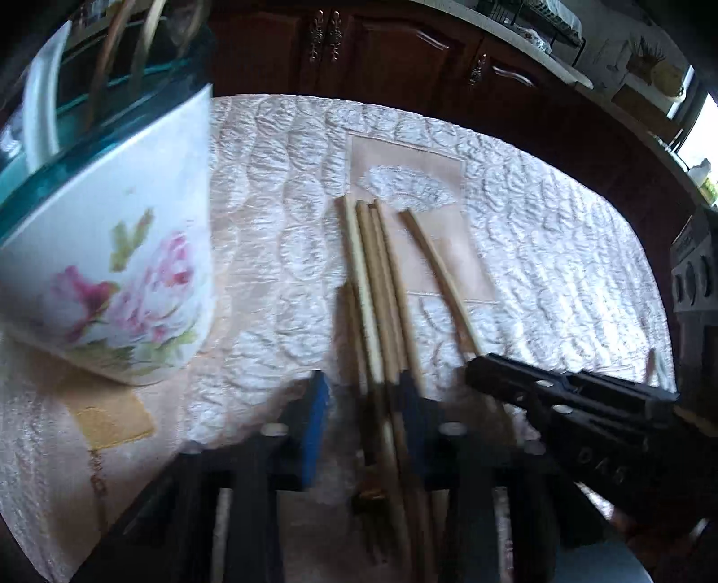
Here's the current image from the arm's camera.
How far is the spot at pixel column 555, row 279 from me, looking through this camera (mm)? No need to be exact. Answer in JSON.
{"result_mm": 208}
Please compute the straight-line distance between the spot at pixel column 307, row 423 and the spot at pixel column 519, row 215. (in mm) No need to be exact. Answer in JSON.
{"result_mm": 254}
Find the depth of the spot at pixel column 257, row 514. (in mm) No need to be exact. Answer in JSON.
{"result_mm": 47}
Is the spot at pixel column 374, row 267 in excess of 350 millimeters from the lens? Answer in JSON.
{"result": false}
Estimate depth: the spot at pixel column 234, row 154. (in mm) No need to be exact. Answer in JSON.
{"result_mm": 168}
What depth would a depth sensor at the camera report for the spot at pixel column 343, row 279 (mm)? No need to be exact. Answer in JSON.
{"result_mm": 157}
